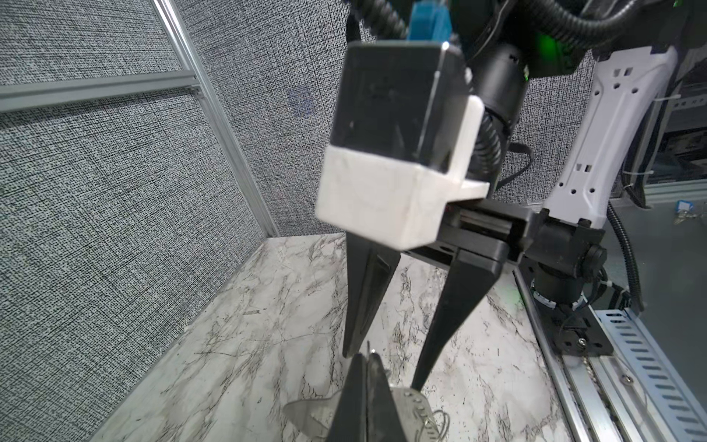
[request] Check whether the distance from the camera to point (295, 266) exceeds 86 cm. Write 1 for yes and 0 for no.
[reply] 0
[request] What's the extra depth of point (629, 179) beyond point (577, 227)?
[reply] 23.7 cm more distance.
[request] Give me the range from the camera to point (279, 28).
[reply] The camera is 57.4 cm from point (279, 28).
